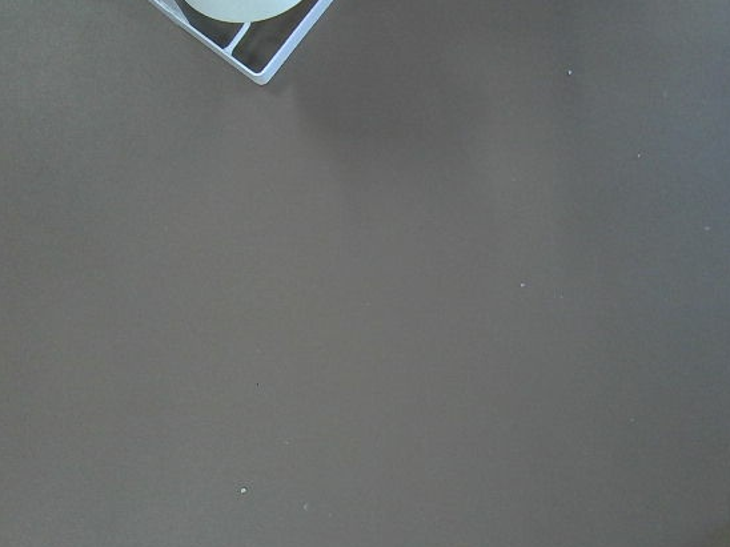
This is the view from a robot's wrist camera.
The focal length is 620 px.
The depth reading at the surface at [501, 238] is 372 mm.
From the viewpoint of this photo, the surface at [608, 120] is 377 mm away.
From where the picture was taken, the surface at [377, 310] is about 370 mm away.
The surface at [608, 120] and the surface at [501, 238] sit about 98 mm from each other.
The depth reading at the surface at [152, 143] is 383 mm.
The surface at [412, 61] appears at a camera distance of 383 mm.
